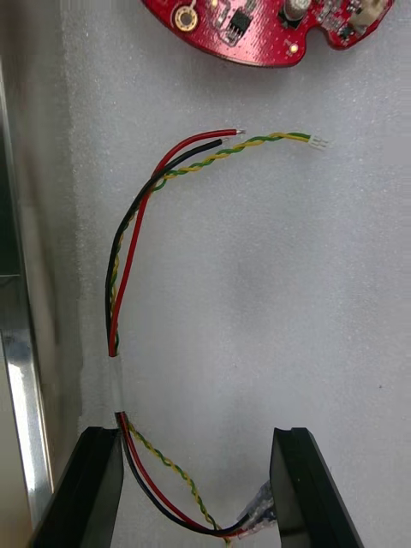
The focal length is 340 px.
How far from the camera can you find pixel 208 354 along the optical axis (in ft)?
0.43

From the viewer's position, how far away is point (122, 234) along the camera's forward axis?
12.0cm

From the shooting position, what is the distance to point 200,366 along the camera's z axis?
0.13 m

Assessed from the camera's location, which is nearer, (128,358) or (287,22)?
(287,22)

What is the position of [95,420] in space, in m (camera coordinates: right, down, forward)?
(-0.043, 0.061, 0.140)

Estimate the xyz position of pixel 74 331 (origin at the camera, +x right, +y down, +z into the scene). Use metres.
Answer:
(-0.048, 0.022, 0.131)

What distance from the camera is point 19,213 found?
10.3cm

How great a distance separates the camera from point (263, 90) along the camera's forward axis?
108 millimetres

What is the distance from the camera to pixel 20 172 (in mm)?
103

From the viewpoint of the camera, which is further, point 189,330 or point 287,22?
point 189,330

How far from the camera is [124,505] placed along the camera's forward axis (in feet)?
0.49

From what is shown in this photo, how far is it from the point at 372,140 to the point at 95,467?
128mm

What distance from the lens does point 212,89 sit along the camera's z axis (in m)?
0.11

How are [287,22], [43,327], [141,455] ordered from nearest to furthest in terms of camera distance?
[287,22], [43,327], [141,455]

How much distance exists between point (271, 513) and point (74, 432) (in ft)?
0.29

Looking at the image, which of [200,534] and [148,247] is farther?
[200,534]

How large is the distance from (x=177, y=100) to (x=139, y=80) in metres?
0.01

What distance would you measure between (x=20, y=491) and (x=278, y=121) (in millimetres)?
207

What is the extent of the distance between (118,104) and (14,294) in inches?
2.79

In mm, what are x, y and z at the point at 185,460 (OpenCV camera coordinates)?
(-6, 80, 144)

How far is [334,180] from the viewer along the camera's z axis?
11.4cm

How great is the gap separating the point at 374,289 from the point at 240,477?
0.10m

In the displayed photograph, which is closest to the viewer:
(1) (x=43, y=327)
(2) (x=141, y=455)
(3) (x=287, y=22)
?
(3) (x=287, y=22)
